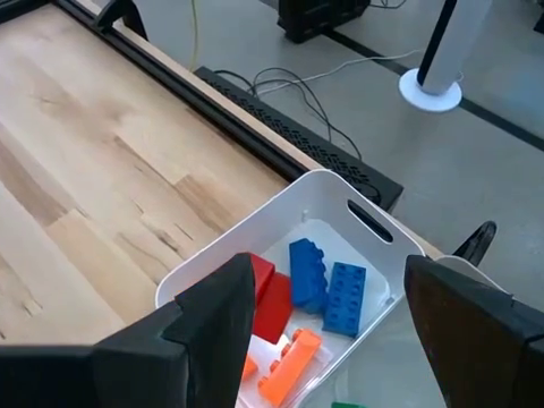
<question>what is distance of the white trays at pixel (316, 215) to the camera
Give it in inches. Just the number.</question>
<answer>15.9</answer>
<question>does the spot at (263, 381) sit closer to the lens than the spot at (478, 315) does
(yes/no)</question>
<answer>No</answer>
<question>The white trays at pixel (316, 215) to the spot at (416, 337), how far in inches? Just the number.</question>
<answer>6.2</answer>
